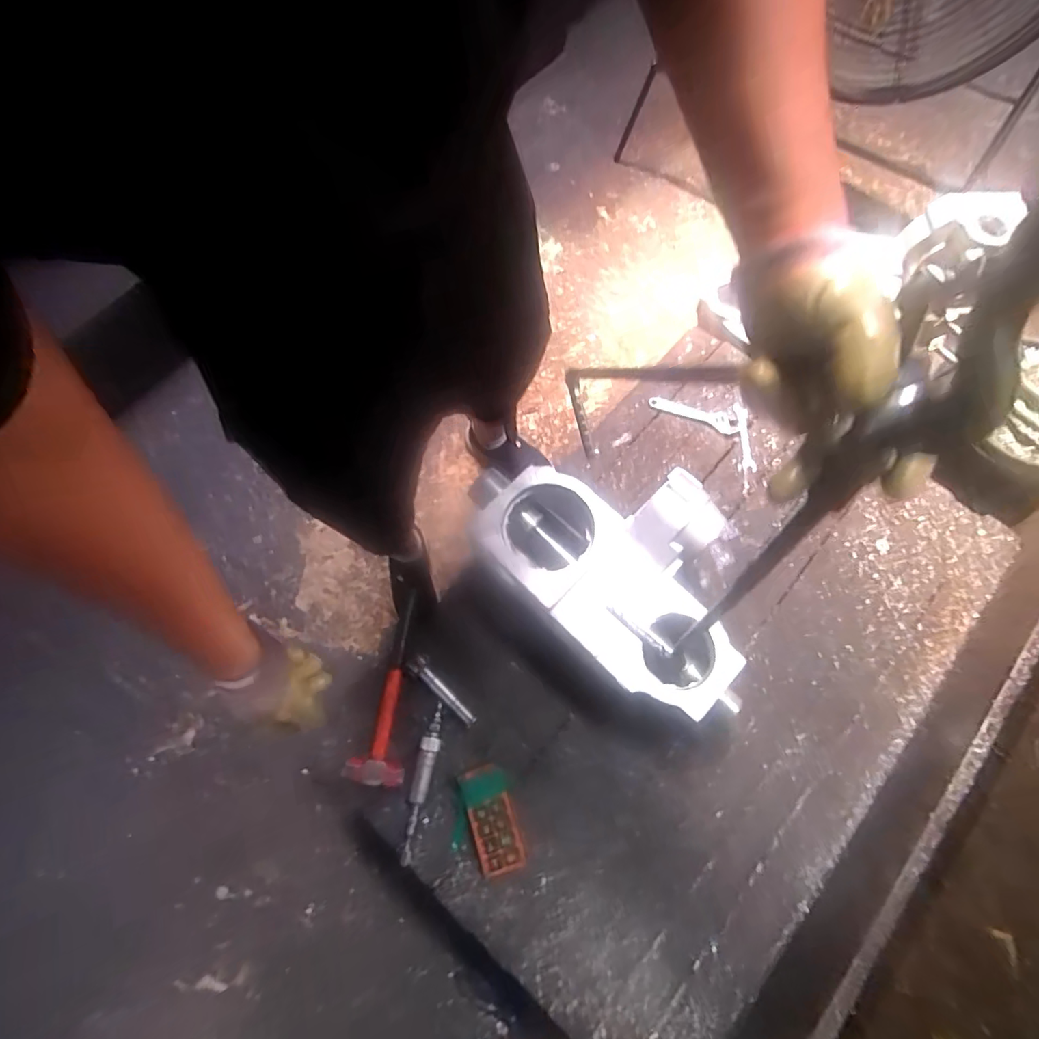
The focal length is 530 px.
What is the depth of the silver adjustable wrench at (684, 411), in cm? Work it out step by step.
Edges: (649, 407), (738, 422)
Real size across the line of sight ≈ 19.2 cm
Size in the image = √((738 - 649)² + (422 - 407)²) = 90 px
Distance from the camera = focal length · real size / size in the image = 530 · 19.2 / 90 = 113.1 cm
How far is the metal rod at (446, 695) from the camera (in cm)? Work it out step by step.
Edges: (411, 658), (475, 723)
Real size across the line of sight ≈ 15.8 cm
Size in the image = √((475 - 411)² + (723 - 658)²) = 91 px
Distance from the camera = focal length · real size / size in the image = 530 · 15.8 / 91 = 92.0 cm
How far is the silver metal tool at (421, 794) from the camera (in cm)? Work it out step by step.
Edges: (440, 702), (400, 863)
Real size across the line of sight ≈ 27.5 cm
Size in the image = √((440 - 400)² + (863 - 702)²) = 166 px
Distance from the camera = focal length · real size / size in the image = 530 · 27.5 / 166 = 87.8 cm
